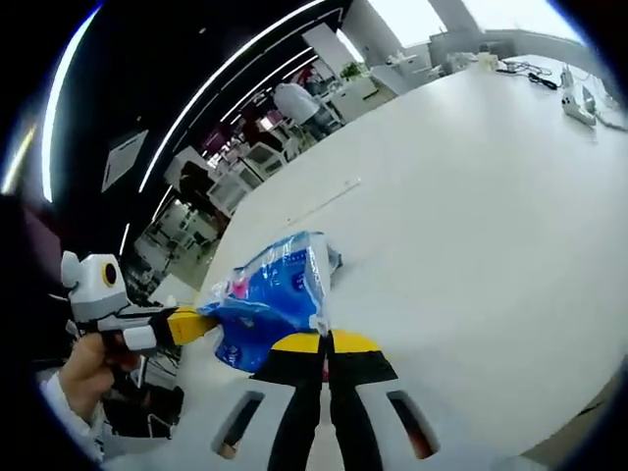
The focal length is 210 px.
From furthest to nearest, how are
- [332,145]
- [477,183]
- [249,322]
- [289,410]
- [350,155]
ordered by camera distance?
[332,145], [350,155], [477,183], [249,322], [289,410]

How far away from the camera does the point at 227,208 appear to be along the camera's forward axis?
2.796 meters

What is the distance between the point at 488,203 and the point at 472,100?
479mm

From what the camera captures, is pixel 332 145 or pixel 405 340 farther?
pixel 332 145

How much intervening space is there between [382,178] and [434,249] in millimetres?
242

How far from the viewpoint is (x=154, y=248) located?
13.718 ft

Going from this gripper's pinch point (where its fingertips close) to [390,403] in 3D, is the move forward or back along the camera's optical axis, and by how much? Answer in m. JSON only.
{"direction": "back", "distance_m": 0.081}

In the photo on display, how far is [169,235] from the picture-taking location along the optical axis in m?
4.410

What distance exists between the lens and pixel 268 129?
291.6 centimetres

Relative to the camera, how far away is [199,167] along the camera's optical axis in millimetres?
2801

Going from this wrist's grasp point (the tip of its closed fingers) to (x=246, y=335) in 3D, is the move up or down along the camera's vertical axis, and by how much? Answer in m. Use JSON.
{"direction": "down", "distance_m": 0.029}

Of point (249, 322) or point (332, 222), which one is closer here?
point (249, 322)

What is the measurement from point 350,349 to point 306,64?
6047 millimetres

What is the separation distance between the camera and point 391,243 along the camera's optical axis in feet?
1.044

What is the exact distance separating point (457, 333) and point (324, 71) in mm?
5902

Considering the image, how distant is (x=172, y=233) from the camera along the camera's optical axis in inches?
174.35

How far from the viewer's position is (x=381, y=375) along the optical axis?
6.2 centimetres

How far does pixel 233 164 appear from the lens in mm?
3213

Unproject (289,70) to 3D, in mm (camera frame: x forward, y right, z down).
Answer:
(4162, -913, -4566)

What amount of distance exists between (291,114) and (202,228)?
299.0 centimetres

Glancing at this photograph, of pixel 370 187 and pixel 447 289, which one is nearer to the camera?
pixel 447 289

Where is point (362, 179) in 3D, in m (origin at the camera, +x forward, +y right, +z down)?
(0.495, 0.097, -0.150)

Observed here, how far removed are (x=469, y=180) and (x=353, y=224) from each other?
9.46 inches

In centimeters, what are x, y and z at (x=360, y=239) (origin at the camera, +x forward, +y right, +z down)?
(36.6, 6.6, 0.2)

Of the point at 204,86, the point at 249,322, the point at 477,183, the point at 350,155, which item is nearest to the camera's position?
the point at 249,322

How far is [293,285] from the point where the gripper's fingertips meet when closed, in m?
0.040

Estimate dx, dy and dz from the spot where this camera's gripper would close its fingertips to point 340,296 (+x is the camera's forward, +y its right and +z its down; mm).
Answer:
(187, 14, 35)
